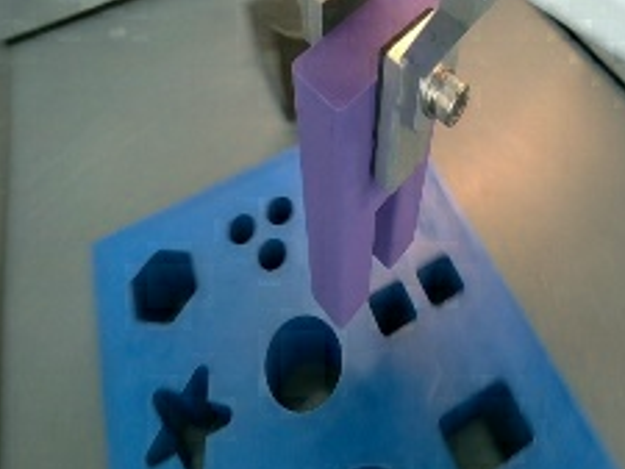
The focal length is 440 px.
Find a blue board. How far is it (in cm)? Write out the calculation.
Location: (243, 420)
Edge pixels: (103, 383), (543, 350)
Size in pixels = sqrt((543 - 103)^2 + (383 - 350)^2) = 441 px
Physical size ≈ 24.4 cm
Depth = focal length * physical size / size in pixels = 440 * 24.4 / 441 = 24.3 cm
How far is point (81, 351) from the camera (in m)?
0.30
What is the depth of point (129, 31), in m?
0.48
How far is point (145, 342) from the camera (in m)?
0.25
